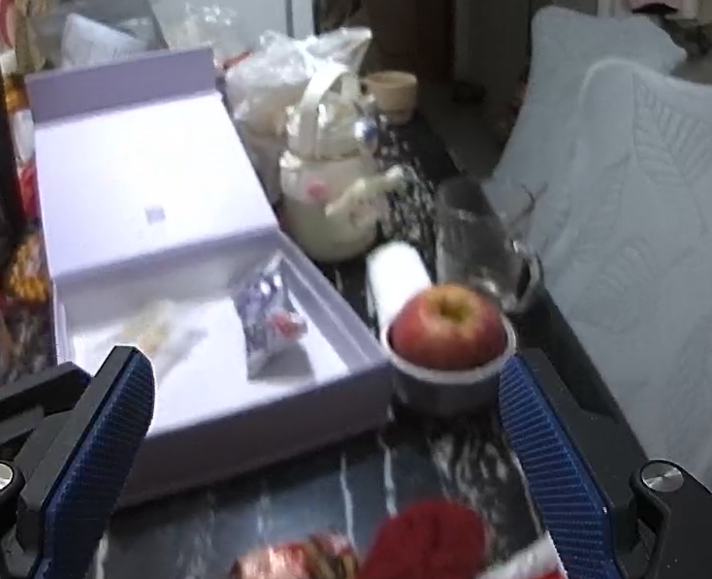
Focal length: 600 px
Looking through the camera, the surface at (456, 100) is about 3.601 m away.
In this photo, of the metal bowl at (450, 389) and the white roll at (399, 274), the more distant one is the white roll.
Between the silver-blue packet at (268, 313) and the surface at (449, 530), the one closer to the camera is the surface at (449, 530).
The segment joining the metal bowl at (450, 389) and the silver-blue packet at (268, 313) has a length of 0.160 m.
